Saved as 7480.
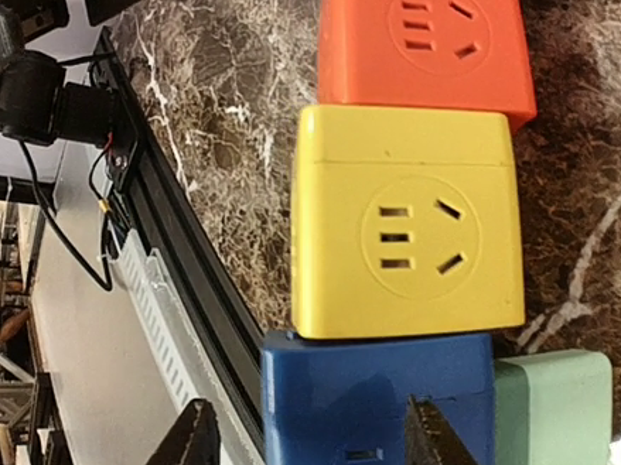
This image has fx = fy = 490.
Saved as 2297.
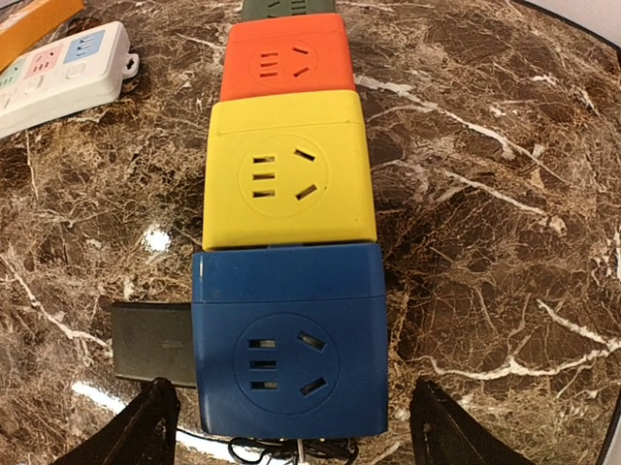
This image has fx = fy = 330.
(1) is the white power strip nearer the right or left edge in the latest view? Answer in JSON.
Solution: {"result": "left"}
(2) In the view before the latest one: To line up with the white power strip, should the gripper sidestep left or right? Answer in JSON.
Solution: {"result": "left"}
